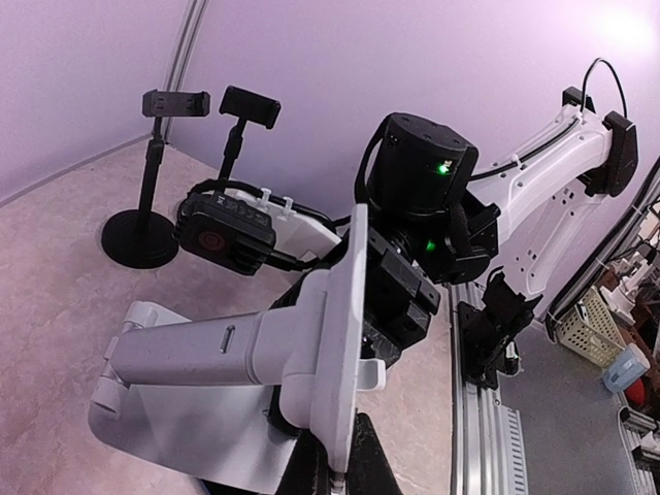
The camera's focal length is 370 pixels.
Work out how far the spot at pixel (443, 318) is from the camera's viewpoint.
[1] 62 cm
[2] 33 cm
[1] 62 cm
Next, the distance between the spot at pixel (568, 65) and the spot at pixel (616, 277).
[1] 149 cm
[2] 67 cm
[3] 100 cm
[3] 100 cm
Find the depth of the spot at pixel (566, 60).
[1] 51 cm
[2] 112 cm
[1] 51 cm
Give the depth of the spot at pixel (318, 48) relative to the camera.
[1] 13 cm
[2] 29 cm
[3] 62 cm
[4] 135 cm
[3] 62 cm
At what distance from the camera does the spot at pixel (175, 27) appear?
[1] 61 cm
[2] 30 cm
[1] 61 cm
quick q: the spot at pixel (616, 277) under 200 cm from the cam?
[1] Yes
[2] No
[1] Yes
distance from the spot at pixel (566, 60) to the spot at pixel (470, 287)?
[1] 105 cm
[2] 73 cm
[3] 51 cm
[3] 51 cm
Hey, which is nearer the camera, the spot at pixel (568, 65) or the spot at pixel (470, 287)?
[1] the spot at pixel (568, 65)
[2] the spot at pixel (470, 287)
[1] the spot at pixel (568, 65)
